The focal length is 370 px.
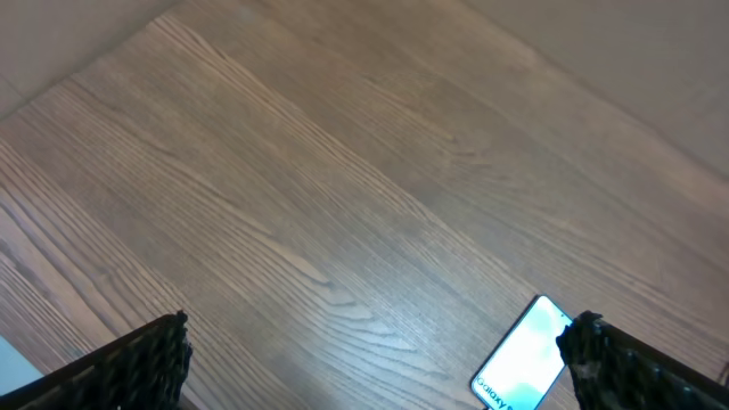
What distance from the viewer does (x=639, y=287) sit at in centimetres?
51.7

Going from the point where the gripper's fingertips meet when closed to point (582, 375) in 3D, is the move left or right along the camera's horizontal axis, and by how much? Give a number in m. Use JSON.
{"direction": "right", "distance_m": 0.052}

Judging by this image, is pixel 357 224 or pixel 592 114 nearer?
pixel 357 224

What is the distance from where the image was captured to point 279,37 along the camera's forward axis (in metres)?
0.578

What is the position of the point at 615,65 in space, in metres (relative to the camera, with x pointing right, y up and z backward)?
(0.401, 0.225, -0.587)

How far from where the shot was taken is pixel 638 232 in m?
0.547

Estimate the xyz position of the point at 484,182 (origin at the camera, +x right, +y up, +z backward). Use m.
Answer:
(0.173, 0.034, -0.539)

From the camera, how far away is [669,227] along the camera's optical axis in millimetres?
558

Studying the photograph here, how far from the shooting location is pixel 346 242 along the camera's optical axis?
48.1 cm

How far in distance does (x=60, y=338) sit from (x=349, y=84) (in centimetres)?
48.1

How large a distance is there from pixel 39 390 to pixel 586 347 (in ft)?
0.355

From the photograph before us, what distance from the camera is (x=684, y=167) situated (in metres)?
0.601

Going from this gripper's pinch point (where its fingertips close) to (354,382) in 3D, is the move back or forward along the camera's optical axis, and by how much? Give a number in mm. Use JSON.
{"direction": "forward", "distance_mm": 330}

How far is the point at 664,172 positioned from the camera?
59.3 cm

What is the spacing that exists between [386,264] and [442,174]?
6.19 inches

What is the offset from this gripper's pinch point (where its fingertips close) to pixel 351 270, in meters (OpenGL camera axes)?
(-0.017, -0.048, -0.374)

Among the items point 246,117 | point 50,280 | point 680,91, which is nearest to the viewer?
point 50,280

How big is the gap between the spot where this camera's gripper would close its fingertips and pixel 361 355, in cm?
37.1

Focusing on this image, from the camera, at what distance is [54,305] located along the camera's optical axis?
41.0cm

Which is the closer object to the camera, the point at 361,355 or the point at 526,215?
the point at 361,355

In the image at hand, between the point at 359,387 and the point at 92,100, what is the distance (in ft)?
1.682

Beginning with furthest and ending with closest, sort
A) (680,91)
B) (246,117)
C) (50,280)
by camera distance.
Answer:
(680,91)
(246,117)
(50,280)

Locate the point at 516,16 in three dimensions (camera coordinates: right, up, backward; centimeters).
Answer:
(25.8, 32.3, -62.7)

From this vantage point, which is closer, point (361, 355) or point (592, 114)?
point (361, 355)

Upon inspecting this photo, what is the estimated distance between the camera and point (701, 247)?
55.3cm

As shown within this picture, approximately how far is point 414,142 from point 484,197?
12.9 centimetres

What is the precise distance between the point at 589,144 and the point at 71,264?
0.742 metres
